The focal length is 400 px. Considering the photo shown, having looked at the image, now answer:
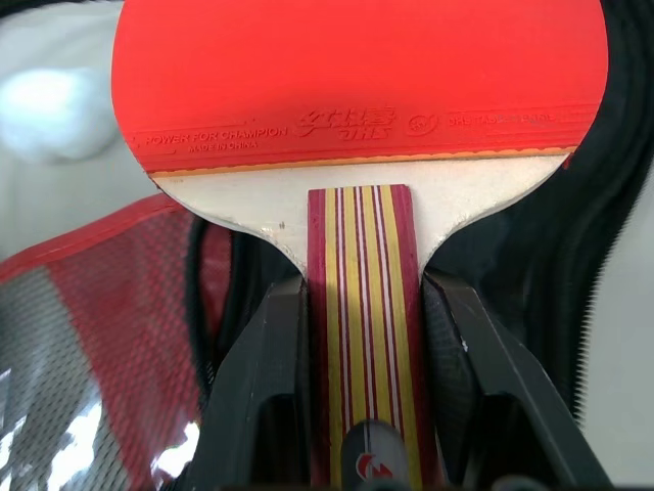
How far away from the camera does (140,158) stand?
109mm

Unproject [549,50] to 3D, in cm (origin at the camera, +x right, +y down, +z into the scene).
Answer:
(6.1, -5.1, 10.5)

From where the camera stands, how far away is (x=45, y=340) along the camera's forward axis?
0.618ft

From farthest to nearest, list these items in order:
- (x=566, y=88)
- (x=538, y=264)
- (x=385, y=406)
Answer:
(x=538, y=264) → (x=566, y=88) → (x=385, y=406)

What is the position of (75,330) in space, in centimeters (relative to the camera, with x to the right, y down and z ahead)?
(-11.8, 4.2, 18.7)

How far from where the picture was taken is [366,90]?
0.355ft

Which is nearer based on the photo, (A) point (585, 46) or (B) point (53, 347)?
(A) point (585, 46)

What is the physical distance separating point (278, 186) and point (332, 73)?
0.035 meters

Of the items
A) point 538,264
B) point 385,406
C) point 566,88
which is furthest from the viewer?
point 538,264

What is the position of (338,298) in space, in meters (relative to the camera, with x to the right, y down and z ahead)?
(0.003, 0.011, 0.081)

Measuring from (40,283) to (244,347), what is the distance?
0.189 meters

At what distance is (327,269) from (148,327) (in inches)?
5.00

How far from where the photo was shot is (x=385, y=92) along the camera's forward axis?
0.108 metres

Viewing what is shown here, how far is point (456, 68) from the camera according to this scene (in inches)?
4.21

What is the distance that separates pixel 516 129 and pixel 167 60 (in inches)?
3.82

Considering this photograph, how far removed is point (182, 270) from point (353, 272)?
0.124 m

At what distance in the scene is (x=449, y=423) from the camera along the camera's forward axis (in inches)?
2.63

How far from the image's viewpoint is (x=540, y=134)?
4.07 inches

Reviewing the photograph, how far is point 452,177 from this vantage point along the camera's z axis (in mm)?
101

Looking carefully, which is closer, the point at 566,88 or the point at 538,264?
the point at 566,88

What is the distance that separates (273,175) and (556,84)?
7.9cm

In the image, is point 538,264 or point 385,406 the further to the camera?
point 538,264

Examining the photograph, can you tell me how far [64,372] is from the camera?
0.180 meters
